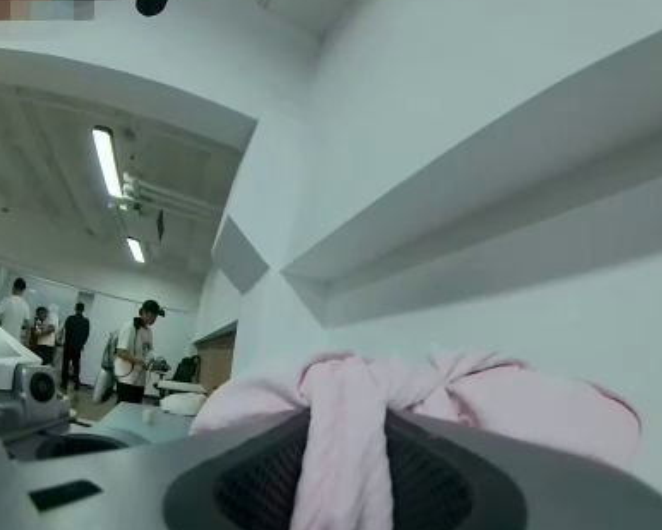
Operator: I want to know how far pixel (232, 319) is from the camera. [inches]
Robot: 58.8
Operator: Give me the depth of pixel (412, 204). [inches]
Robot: 16.7
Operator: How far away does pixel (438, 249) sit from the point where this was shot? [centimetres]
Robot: 47.7
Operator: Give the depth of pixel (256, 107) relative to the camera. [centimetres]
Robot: 106.5
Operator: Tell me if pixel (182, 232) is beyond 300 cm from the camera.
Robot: Yep
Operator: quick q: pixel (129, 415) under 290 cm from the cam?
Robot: Yep
